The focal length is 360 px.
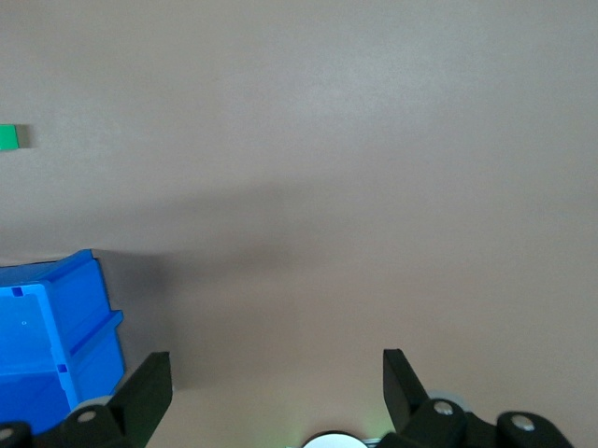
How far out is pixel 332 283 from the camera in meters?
0.605

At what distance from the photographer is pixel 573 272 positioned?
0.586 meters

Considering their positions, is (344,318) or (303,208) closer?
(303,208)

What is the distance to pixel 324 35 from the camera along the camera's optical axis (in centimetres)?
50.8

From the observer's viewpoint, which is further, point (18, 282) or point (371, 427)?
point (371, 427)

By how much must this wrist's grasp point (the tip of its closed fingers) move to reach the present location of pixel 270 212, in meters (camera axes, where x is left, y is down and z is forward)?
(0.038, -0.081, 0.413)

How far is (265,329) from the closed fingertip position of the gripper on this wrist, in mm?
486

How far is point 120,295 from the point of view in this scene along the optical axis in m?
0.624

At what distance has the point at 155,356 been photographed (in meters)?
0.143

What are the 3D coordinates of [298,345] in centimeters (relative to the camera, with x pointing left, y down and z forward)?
(0.5, 21.3, 63.8)

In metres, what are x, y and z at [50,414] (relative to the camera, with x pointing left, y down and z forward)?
(0.394, 0.298, 0.563)

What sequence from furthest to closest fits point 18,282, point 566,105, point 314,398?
point 314,398 → point 566,105 → point 18,282

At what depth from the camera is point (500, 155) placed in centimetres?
54.2

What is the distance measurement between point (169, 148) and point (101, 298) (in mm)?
278

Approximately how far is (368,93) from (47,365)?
729 millimetres

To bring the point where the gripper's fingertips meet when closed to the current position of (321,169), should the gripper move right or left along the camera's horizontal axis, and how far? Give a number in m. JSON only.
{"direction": "right", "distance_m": 0.042}

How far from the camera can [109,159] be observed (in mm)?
563

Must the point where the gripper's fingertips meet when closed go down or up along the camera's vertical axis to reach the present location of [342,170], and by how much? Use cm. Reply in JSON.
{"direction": "up", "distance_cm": 14.5}

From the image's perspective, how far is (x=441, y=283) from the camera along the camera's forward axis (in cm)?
59.8

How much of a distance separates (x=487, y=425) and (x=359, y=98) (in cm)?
49.0

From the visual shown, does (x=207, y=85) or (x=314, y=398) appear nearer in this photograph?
(x=207, y=85)

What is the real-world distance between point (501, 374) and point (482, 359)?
0.048 metres

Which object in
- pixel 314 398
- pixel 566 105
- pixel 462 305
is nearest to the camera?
pixel 566 105

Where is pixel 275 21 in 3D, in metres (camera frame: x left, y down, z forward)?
(0.037, -0.288, 0.505)

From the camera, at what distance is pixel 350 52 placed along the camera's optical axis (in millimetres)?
512

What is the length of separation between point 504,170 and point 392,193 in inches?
6.73

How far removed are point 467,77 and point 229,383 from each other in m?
0.643
